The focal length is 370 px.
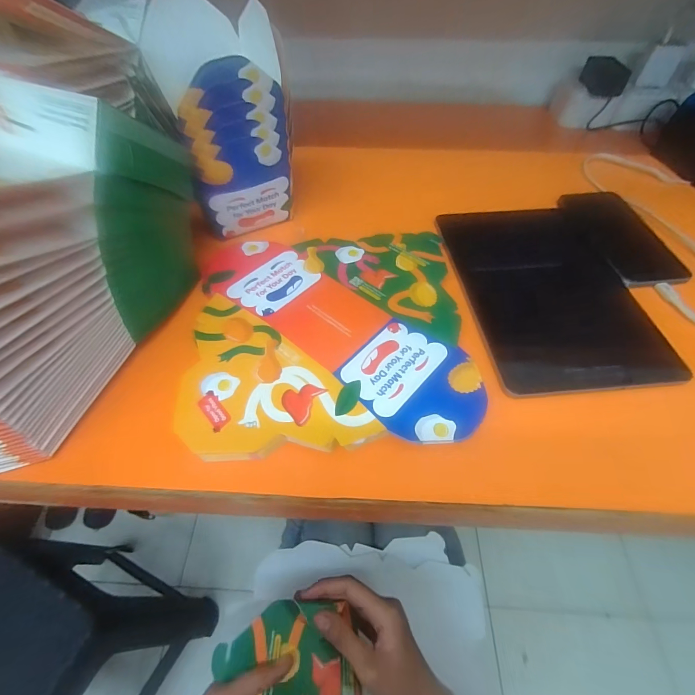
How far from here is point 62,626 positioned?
0.50 metres

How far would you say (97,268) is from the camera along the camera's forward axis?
27.6 centimetres

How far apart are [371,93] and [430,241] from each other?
51.7 centimetres

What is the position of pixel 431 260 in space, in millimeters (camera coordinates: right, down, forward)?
(88, -91, 397)

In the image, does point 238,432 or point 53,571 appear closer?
point 238,432

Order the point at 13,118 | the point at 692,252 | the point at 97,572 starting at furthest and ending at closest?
the point at 97,572, the point at 692,252, the point at 13,118

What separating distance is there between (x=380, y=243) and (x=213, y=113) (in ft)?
0.65

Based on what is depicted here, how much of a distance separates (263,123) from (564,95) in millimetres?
522

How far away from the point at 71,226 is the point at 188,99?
13.7 cm

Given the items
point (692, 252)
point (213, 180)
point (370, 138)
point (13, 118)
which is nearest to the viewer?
point (13, 118)

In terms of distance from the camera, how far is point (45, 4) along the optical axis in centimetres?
28.8

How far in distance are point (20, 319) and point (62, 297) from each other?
1.20 inches

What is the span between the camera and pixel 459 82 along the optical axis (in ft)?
2.37

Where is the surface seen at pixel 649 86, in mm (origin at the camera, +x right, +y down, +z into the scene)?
(453, -391, 587)

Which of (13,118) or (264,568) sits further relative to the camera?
(264,568)

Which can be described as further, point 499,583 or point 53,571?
point 499,583

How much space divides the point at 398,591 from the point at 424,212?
0.46 metres

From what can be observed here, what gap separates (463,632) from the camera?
422 millimetres

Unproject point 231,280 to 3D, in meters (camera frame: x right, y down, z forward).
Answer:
(-0.119, -0.068, 0.378)

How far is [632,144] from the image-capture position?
594 millimetres

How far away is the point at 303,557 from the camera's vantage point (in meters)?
0.46

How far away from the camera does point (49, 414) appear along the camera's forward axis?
26.5 centimetres

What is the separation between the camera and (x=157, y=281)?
34.8cm
